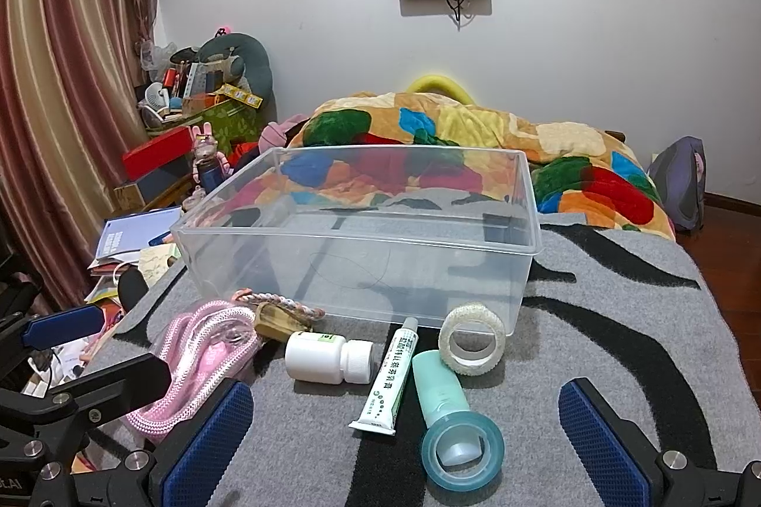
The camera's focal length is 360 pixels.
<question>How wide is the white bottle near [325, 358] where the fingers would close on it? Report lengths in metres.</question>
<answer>0.028 m</answer>
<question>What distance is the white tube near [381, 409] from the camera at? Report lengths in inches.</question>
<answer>7.2 in</answer>
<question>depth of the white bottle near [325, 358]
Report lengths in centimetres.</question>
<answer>19.6 cm</answer>
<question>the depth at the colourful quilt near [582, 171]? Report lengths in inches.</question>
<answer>25.9 in</answer>
